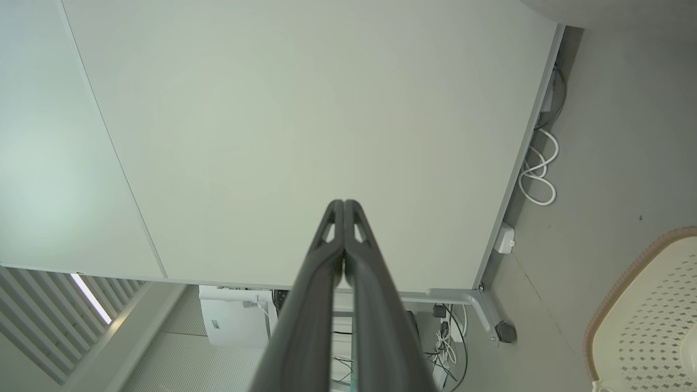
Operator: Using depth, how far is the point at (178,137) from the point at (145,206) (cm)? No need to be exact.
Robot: 29cm
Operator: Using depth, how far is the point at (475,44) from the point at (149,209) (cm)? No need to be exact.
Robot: 103cm
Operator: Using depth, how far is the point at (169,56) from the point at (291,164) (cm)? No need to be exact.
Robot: 38cm
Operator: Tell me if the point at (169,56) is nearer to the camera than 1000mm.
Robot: yes
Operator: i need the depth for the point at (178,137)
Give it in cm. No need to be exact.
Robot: 71cm
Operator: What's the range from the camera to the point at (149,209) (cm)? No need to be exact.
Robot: 83cm
